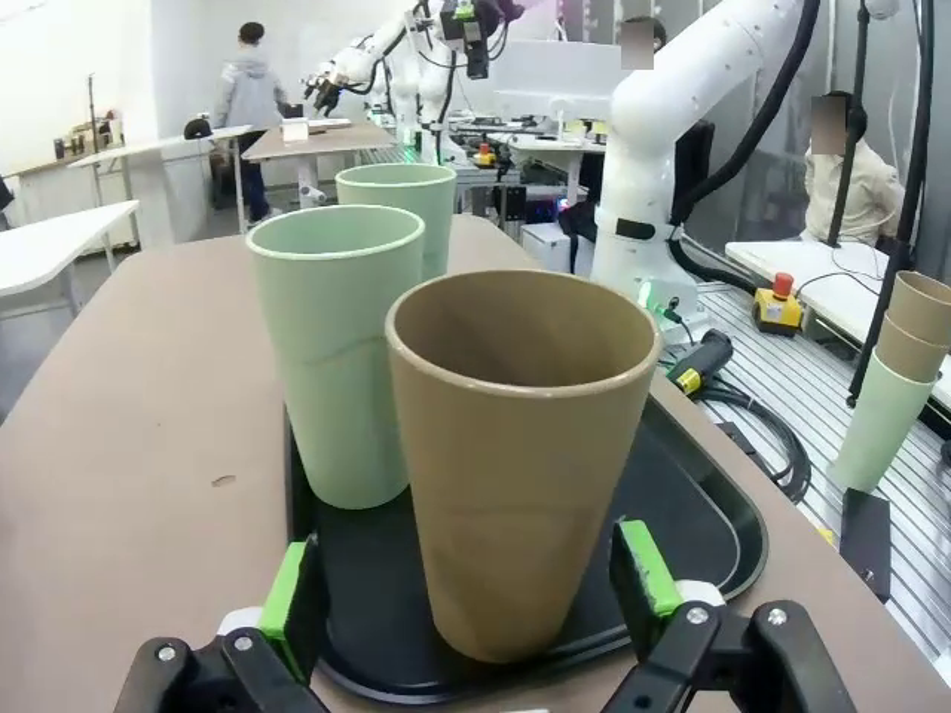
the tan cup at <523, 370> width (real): 7 centimetres
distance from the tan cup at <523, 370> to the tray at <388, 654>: 14 centimetres
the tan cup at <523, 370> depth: 22 centimetres
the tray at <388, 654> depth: 22 centimetres
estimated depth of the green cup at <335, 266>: 21 centimetres
